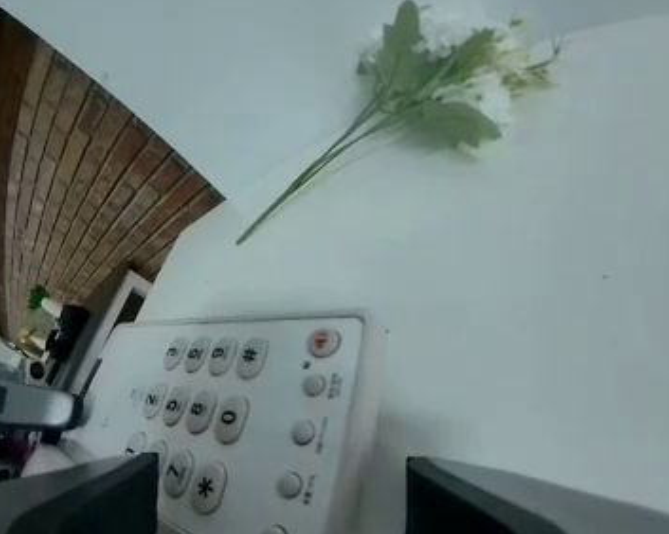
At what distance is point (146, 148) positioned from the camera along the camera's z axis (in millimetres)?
540

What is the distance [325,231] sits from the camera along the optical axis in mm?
240

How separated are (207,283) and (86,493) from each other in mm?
295

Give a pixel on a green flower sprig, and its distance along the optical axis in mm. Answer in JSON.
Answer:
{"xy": [436, 78], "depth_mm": 183}

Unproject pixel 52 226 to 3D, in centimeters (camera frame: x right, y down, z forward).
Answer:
(-96.2, -19.2, 71.9)

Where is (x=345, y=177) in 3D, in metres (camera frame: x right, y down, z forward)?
(0.012, -0.086, 0.275)

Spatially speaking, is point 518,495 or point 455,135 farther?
point 455,135

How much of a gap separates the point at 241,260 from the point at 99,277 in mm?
1072

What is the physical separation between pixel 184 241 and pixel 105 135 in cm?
36.7

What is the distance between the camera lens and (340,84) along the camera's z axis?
11.39 inches

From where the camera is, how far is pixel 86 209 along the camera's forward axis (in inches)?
26.31

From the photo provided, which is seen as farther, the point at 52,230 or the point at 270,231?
the point at 52,230

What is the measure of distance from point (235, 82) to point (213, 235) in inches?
7.81

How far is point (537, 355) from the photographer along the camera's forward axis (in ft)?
0.354

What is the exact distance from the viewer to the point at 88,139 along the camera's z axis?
504 millimetres

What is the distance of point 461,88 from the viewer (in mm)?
175

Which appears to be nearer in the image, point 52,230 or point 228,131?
point 228,131

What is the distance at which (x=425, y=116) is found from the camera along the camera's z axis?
0.697 ft
